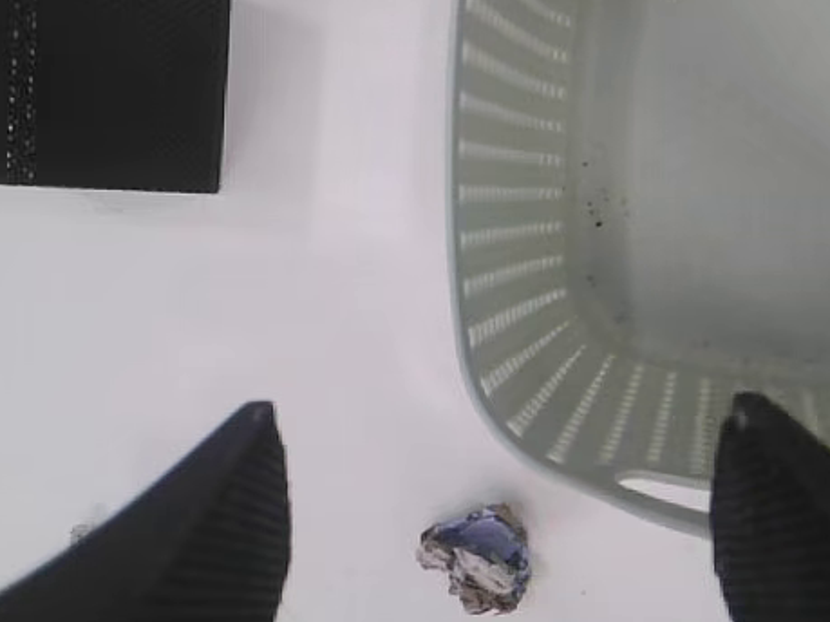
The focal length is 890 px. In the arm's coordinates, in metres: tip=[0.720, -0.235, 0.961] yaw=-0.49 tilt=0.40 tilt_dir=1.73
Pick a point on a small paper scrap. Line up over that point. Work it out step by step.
Small paper scrap: at (481, 552)
Going straight down, the gripper lands at: (612, 260)
Offset right in the picture: about -0.037 m
Offset up in the picture: about -0.091 m
Picture right, in the arm's axes = (cos(yaw), sin(yaw)) = (cos(-0.49), sin(-0.49)) = (0.882, -0.471)
Picture up, in the arm's axes = (-sin(yaw), cos(yaw)) = (0.471, 0.882)
Move = offset right * picture right + offset up * picture up = -0.037 * (0.882, -0.471) + (-0.091) * (0.471, 0.882) = (-0.075, -0.063) m
Target = tip + move = (0.720, -0.235) + (-0.075, -0.063) = (0.645, -0.298) m
Length of the move = sqrt((-0.075)^2 + (-0.063)^2) = 0.098 m
Already lined up (within 0.02 m)? 0.098 >= 0.02, so no
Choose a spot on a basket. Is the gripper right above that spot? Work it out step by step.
Basket: at (765, 143)
Going straight down, the gripper lands at: (612, 260)
Offset right in the picture: about 0.046 m
Offset up in the picture: about 0.037 m
Picture right, in the arm's axes = (cos(yaw), sin(yaw)) = (cos(-0.49), sin(-0.49)) = (0.882, -0.471)
Picture up, in the arm's axes = (-sin(yaw), cos(yaw)) = (0.471, 0.882)
Move = offset right * picture right + offset up * picture up = 0.046 * (0.882, -0.471) + 0.037 * (0.471, 0.882) = (0.058, 0.011) m
Target = tip + move = (0.720, -0.235) + (0.058, 0.011) = (0.778, -0.224) m
Length of the move = sqrt(0.058^2 + 0.011^2) = 0.059 m
Lined up (within 0.02 m)? 0.059 >= 0.02, so no
